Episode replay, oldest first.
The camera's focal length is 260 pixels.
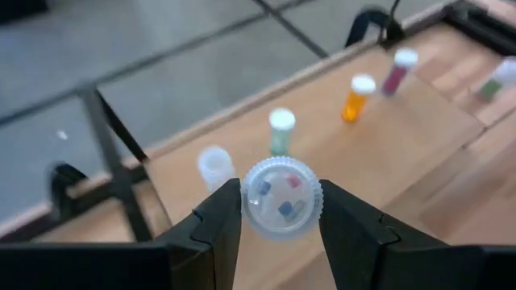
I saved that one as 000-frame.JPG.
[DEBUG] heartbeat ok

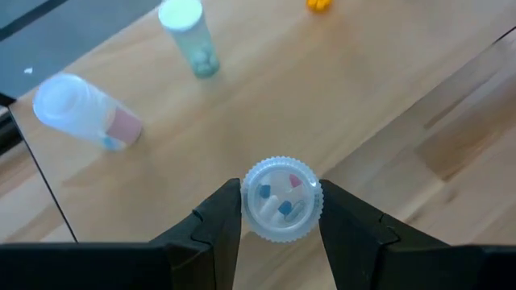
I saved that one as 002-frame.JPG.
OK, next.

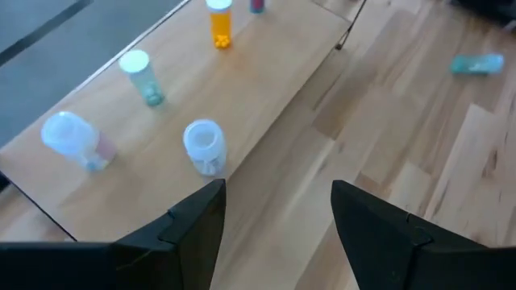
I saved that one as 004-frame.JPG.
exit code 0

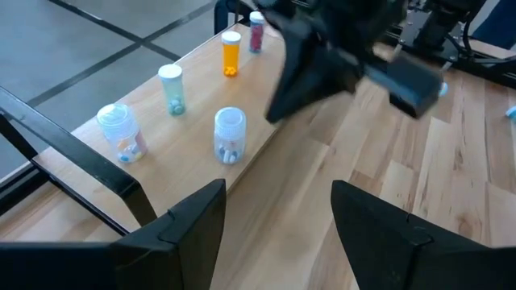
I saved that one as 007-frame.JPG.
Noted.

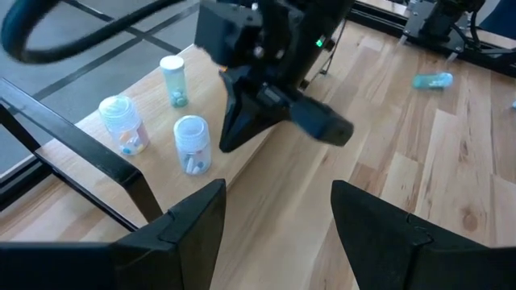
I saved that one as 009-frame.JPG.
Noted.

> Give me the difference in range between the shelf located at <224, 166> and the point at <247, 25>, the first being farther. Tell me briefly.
My estimate is 9 cm.
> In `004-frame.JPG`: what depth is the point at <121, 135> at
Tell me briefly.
Depth: 27 cm.
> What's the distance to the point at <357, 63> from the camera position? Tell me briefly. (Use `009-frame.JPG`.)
It's about 51 cm away.
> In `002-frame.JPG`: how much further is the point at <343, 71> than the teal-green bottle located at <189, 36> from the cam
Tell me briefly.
About 4 cm further away.
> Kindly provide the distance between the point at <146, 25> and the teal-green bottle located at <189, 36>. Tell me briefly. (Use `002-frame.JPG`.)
Close to 9 cm.
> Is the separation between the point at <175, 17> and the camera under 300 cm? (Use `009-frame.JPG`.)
Yep
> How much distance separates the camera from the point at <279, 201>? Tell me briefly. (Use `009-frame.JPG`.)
Its depth is about 31 cm.
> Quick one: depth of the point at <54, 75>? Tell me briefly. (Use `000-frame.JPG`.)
I'd say 164 cm.
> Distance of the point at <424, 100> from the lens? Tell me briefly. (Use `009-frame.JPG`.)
I'd say 46 cm.
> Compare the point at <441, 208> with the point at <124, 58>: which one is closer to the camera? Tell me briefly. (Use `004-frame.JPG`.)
The closer one is the point at <124, 58>.
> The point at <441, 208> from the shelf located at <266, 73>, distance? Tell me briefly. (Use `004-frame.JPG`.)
My estimate is 26 cm.
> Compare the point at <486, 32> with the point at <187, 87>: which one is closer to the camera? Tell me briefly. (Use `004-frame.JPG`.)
The point at <187, 87>, I think.
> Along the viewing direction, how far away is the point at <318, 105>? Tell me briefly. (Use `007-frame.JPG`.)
45 cm.
